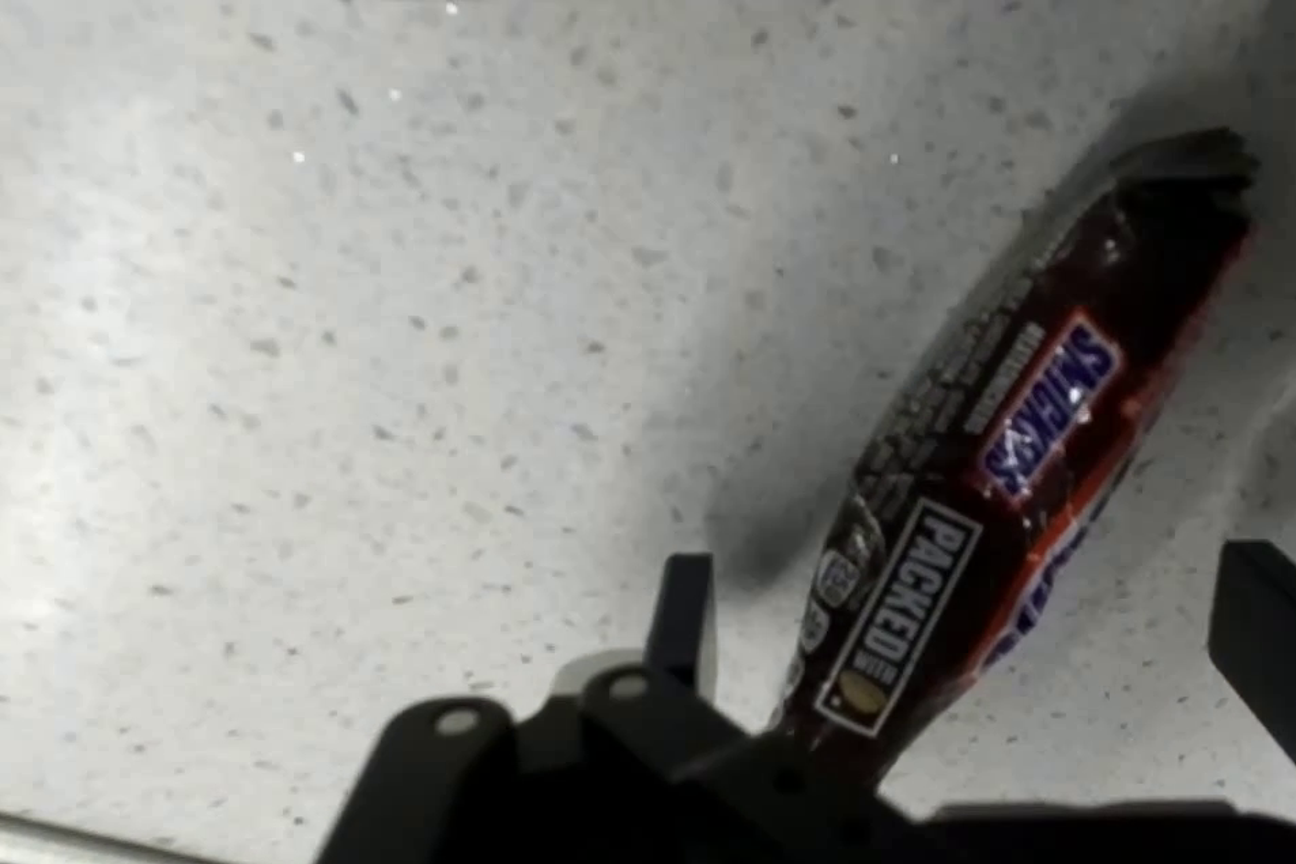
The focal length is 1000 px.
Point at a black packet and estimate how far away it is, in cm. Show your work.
Pixel: (977, 483)
Edge pixels: (914, 383), (1109, 497)
Size in the image = √((1109 - 914)² + (497 - 383)²) = 226 px
Actual size ≈ 3.1 cm
Distance from the camera = focal length · actual size / size in the image = 1000 · 3.1 / 226 = 13.7 cm
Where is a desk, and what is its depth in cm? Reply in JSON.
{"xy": [242, 407], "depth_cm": 13.8}
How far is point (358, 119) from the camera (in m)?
0.121
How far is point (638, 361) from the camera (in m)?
0.140
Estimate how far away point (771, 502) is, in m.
0.155
